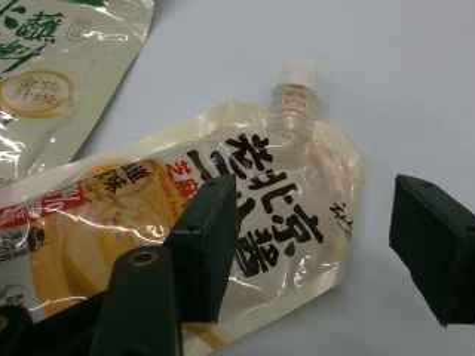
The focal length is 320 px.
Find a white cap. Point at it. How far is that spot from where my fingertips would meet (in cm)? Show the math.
Where the fingertips would meet: pixel (312, 196), depth ~ 11.2 cm
White cap: pixel (300, 67), depth ~ 17.7 cm
Forward = object depth - fingertip depth = 17.7 - 11.2 = 6.5 cm
Right of the fingertips ~ -0.1 cm
Down from the fingertips ~ -6.7 cm
Straight-line distance = sqrt(forward**2 + right**2 + down**2) = sqrt(6.5**2 + (-0.1)**2 + (-6.7)**2) = 9.3 cm
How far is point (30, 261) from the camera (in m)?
0.109
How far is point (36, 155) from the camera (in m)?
0.131
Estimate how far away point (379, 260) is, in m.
0.129
